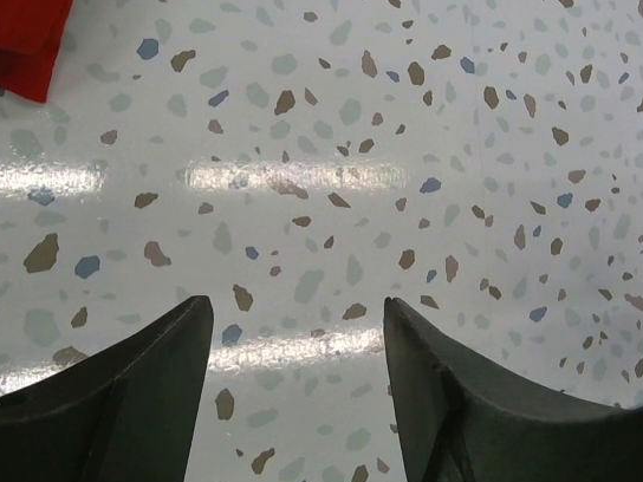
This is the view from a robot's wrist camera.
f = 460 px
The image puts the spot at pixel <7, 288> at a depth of 10.6in.
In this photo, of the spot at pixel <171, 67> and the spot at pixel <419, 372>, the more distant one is the spot at pixel <171, 67>.
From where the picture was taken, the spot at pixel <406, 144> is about 13.9in away.
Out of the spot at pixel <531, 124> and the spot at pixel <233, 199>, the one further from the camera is the spot at pixel <531, 124>.
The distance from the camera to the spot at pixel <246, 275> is 12.3in.
